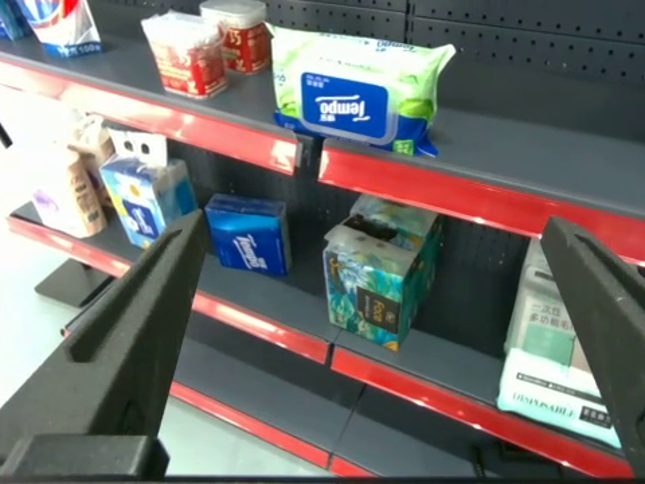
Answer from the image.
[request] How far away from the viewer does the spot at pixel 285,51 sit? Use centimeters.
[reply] 45.4 centimetres
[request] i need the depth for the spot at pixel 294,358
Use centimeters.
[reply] 117.5 centimetres
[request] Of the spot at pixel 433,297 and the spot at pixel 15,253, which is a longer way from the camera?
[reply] the spot at pixel 15,253
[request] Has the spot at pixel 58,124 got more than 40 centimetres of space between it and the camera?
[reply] yes
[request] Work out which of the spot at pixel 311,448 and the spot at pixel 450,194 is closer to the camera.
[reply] the spot at pixel 450,194
